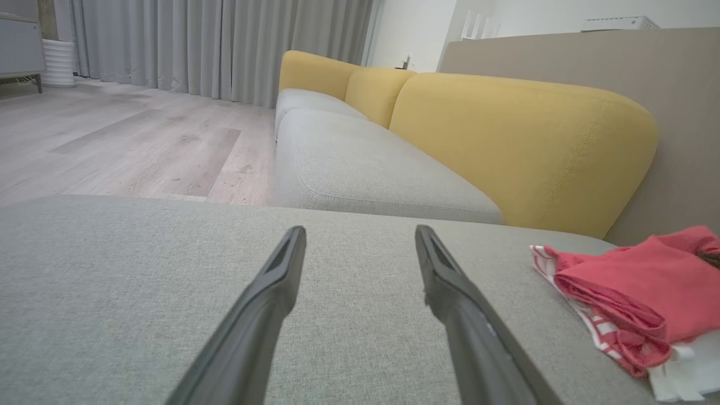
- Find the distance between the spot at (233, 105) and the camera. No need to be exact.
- 295 cm
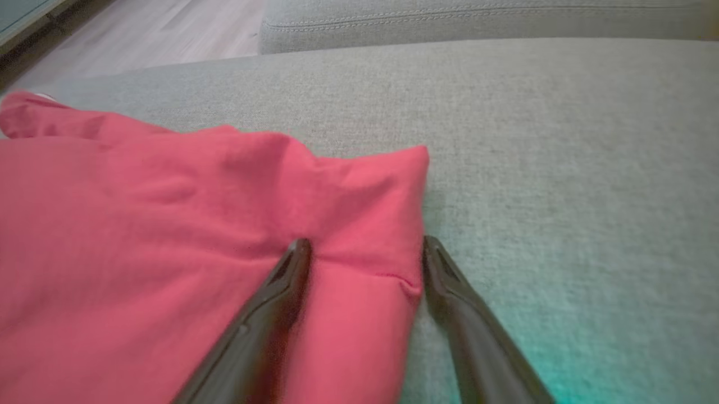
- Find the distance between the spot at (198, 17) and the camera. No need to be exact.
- 124 cm
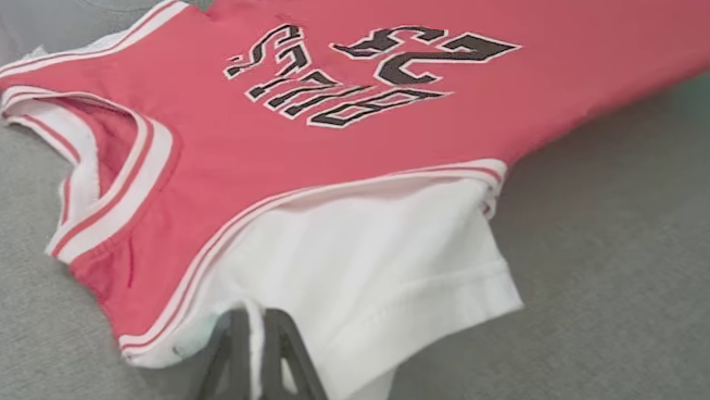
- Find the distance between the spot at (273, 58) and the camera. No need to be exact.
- 35 cm
